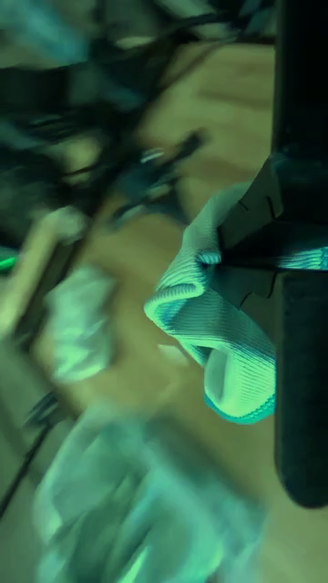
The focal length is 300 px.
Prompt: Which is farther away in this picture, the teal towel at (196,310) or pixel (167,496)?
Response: Pixel (167,496)

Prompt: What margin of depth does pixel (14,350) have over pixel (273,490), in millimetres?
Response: Roughly 288 millimeters

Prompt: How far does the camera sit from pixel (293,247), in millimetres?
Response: Roughly 81 millimeters

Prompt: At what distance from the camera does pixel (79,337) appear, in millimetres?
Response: Roughly 522 millimeters

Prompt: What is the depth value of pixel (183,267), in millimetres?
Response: Roughly 92 millimeters

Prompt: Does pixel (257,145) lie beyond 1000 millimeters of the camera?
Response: Nope

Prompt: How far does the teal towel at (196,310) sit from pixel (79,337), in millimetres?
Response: Roughly 452 millimeters

